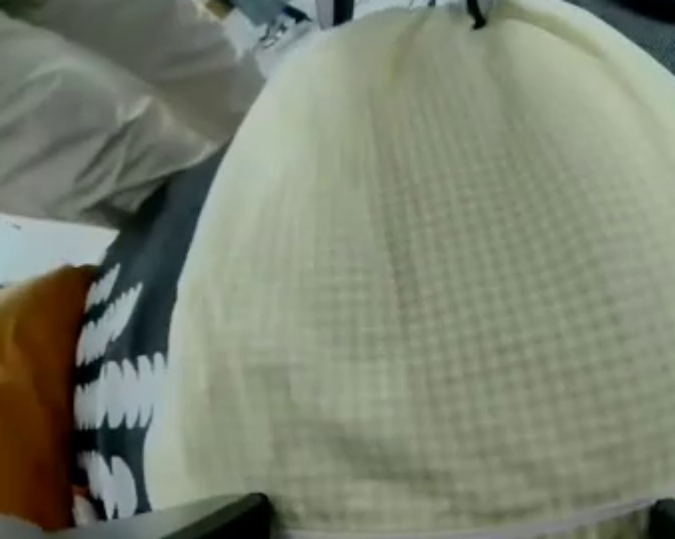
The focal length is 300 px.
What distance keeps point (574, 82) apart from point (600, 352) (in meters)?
0.15

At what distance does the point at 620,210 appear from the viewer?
87 millimetres

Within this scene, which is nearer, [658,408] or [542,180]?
[658,408]

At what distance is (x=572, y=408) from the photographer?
0.07m

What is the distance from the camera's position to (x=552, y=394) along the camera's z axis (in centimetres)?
7.2

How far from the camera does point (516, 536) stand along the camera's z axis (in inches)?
2.27

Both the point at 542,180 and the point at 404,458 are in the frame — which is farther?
the point at 542,180

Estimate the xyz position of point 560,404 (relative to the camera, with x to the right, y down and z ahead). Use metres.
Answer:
(0.067, 0.040, 0.069)

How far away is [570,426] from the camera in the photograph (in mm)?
65

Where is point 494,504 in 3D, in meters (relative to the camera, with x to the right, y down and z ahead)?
(0.045, 0.074, 0.067)

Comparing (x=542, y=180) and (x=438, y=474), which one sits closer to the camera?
(x=438, y=474)

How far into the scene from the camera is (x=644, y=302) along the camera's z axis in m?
0.07

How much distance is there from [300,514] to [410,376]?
5.7 cm

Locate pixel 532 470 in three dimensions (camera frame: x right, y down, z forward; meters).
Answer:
(0.058, 0.062, 0.067)

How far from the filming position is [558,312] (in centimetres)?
8.3

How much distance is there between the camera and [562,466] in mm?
61

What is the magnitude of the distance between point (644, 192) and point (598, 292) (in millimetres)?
55

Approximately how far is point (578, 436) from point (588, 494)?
0.02 metres

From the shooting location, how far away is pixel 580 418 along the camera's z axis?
64 mm

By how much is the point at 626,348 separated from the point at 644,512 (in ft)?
0.21

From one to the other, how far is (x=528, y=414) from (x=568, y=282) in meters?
0.05
